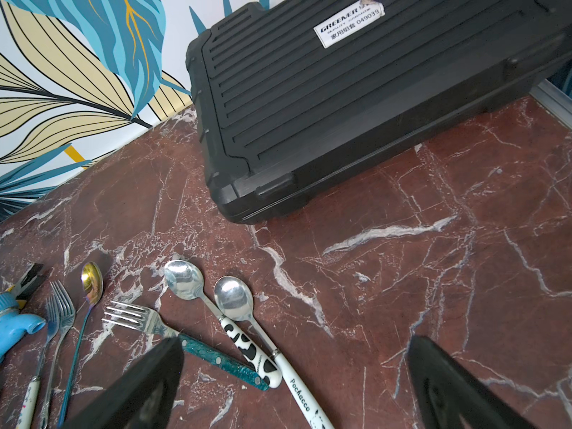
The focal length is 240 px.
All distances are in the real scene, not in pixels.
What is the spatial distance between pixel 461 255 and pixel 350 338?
122mm

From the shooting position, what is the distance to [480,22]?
19.4 cm

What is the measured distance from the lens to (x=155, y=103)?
17.46 inches

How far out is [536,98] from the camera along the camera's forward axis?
0.765 ft

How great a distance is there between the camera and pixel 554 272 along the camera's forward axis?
0.607 feet

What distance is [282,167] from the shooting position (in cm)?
22.0

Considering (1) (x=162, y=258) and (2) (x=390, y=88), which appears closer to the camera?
(2) (x=390, y=88)

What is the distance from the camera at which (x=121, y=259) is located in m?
0.357

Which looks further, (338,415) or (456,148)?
(456,148)

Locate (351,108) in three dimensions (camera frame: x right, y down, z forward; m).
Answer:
(0.059, -0.088, 0.212)

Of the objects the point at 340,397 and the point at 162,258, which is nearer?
the point at 340,397

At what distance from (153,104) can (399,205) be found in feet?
1.466

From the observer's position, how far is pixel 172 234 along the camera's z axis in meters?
0.339

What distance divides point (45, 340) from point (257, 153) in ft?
1.327

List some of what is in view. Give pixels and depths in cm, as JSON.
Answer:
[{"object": "worktop", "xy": [439, 260], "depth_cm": 21.6}, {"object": "matching spoon", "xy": [233, 296], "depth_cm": 25.4}]

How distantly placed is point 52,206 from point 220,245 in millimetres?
398

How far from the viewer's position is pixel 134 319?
0.310m

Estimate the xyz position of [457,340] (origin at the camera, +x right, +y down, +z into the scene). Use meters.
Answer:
(0.140, 0.096, 0.193)
